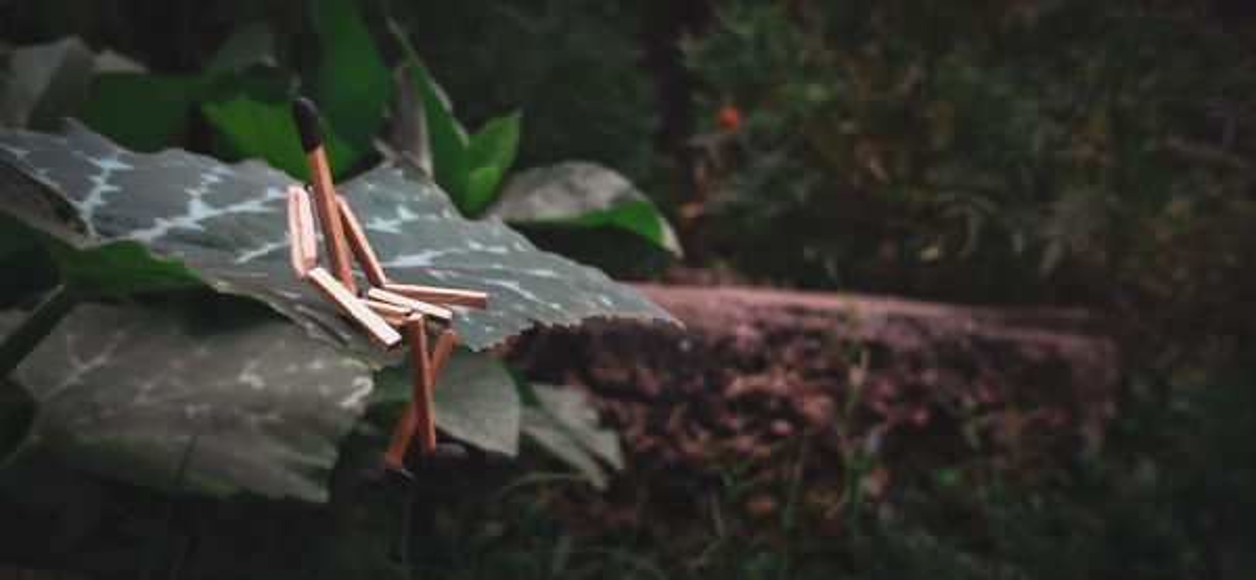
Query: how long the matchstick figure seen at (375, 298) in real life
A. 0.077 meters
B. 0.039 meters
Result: A.
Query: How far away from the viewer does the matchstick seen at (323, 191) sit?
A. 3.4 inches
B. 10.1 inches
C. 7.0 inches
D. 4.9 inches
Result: C.
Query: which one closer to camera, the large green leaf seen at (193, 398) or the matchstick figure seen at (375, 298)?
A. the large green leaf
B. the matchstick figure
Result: B.
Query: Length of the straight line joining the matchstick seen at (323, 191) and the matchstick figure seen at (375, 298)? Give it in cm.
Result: 2.4 centimeters
